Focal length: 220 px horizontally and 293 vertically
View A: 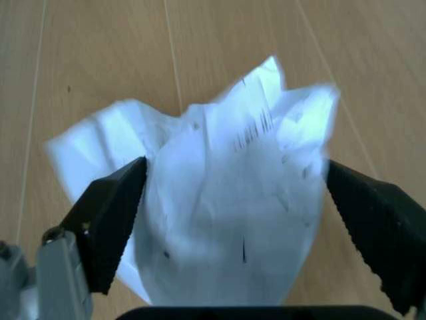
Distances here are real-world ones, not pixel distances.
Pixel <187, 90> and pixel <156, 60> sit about 4.3 cm from each other.
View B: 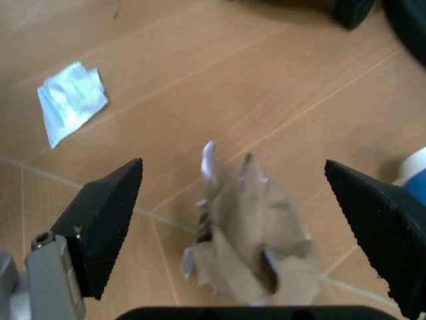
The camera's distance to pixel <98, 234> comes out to 7.9 cm.
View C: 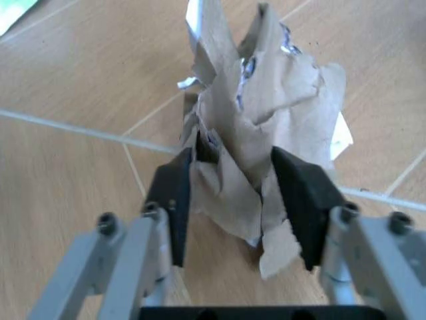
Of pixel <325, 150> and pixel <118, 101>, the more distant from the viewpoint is pixel <118, 101>.
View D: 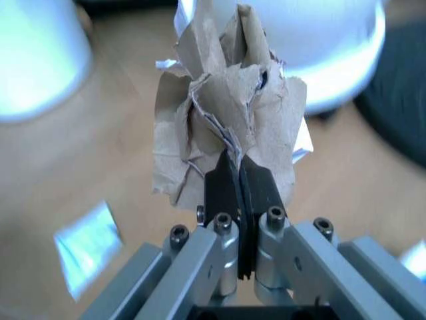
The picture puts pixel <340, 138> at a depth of 41.3 cm.
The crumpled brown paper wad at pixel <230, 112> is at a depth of 12.6 cm.
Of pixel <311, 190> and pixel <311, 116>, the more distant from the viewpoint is pixel <311, 116>.
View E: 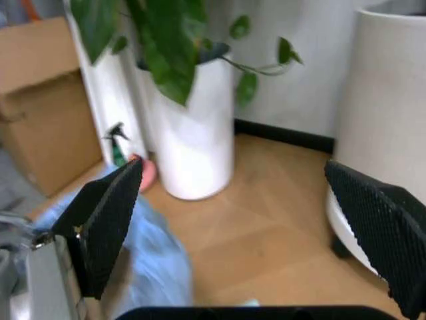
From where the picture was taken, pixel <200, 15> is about 50.1 cm away.
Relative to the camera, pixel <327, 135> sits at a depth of 99.0 cm.
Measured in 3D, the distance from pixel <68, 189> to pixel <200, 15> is 91.2 cm.
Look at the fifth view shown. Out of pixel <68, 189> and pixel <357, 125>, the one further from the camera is pixel <68, 189>.
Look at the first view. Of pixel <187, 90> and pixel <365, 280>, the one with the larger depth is pixel <187, 90>.
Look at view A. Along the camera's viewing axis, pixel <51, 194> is 17.6 cm out.
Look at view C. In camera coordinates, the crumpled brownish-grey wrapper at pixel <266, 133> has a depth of 13.3 cm.
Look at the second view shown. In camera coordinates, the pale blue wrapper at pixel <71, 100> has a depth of 33.9 cm.
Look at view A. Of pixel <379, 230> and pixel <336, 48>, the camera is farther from pixel <336, 48>.
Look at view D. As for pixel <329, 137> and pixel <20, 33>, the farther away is pixel <20, 33>.
